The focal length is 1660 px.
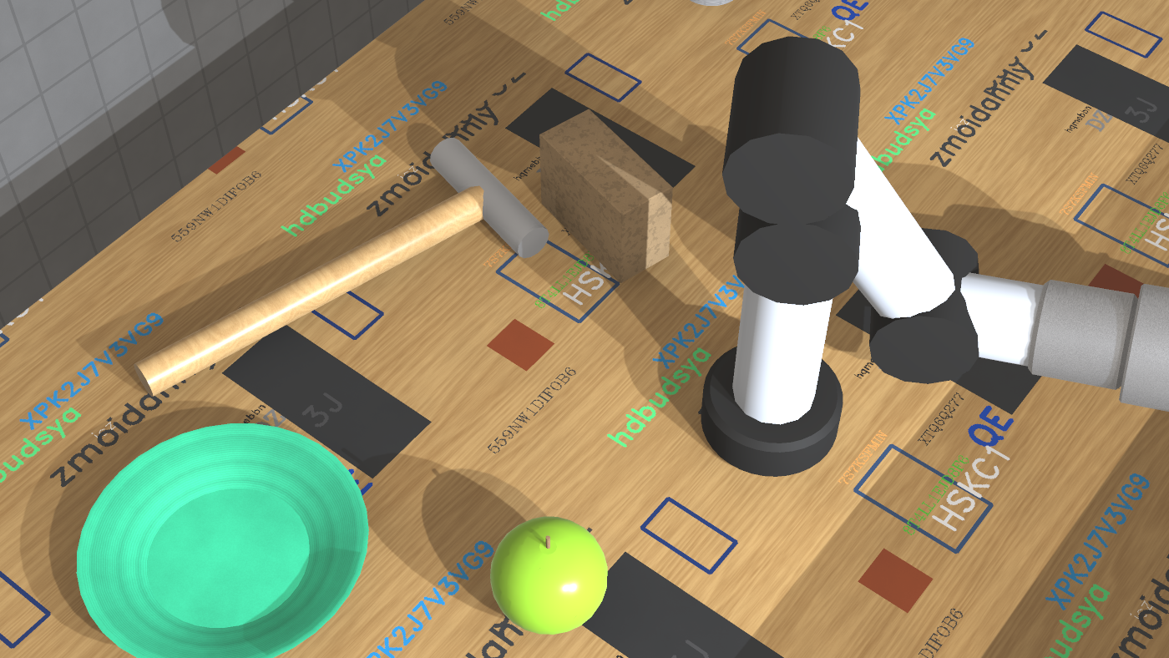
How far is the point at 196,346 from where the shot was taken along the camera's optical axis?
1085 mm

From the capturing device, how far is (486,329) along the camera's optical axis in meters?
1.126

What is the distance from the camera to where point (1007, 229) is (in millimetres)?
1184

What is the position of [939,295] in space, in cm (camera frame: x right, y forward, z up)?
(21.6, 101.0, 2.1)

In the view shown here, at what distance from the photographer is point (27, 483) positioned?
1.048 meters

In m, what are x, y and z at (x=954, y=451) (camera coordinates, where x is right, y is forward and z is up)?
(0.237, 1.064, -0.078)

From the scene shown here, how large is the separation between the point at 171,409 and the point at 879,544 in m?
0.462

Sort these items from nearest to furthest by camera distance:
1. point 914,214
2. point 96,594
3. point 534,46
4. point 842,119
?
point 842,119 < point 96,594 < point 914,214 < point 534,46

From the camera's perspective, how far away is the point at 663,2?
133.8cm

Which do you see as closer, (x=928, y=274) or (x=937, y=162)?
(x=928, y=274)

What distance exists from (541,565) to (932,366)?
288 millimetres

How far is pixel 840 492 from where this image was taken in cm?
104.4

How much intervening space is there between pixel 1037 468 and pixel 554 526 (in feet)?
1.057

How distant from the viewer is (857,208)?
90.4cm

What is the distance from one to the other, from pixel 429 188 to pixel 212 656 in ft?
1.311

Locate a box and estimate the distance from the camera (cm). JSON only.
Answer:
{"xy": [605, 194], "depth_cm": 110.7}

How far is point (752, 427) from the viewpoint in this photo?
1.032 metres

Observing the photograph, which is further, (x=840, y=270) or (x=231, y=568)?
(x=231, y=568)
